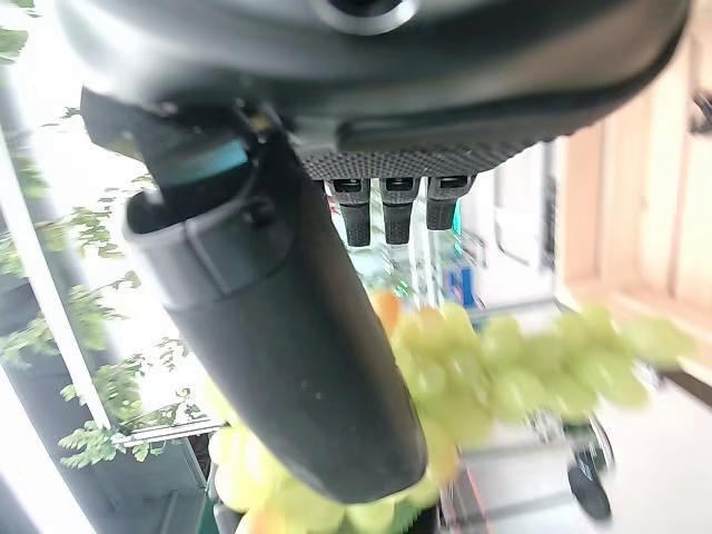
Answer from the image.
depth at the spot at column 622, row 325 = 117 mm
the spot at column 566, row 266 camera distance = 523 mm
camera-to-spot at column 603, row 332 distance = 118 mm
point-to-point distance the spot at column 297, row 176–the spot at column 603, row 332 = 120 mm
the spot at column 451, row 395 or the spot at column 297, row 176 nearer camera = the spot at column 297, row 176
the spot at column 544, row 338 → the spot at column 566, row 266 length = 478 mm
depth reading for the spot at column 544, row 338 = 123 mm
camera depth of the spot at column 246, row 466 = 129 mm
